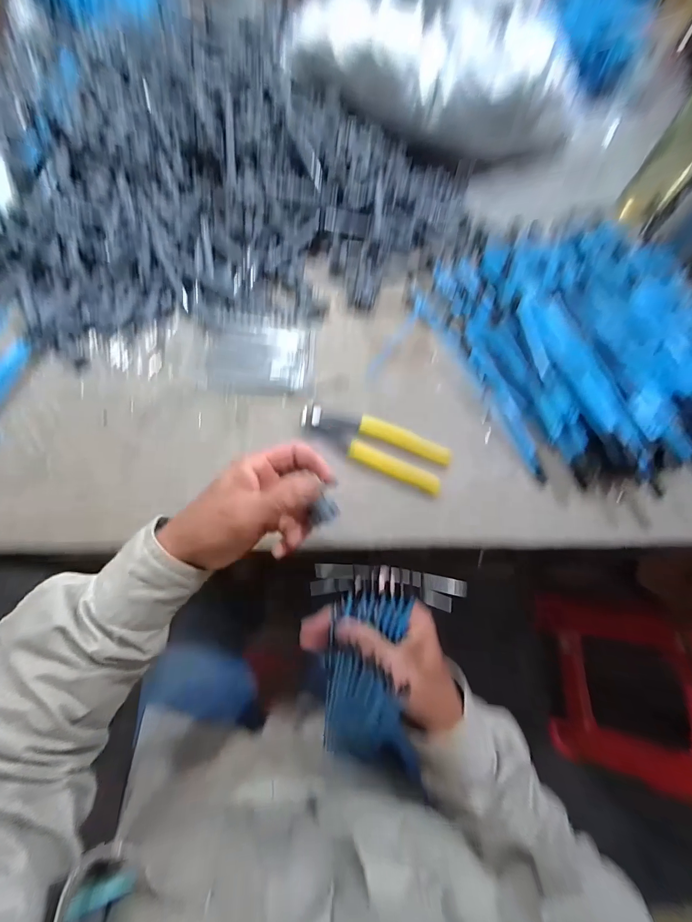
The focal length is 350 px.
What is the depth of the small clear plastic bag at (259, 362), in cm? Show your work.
Edge pixels: (205, 358), (312, 358)
Physical size across the line of sight ~ 13.2 cm
Apparent size = 312 - 205 = 107 px
Depth = focal length * physical size / apparent size = 350 * 13.2 / 107 = 43.2 cm
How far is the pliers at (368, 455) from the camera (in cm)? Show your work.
Edge pixels: (306, 405), (445, 468)
Physical size across the line of sight ~ 16.9 cm
Apparent size = sqrt((445 - 306)**2 + (468 - 405)**2) = 153 px
Depth = focal length * physical size / apparent size = 350 * 16.9 / 153 = 38.7 cm
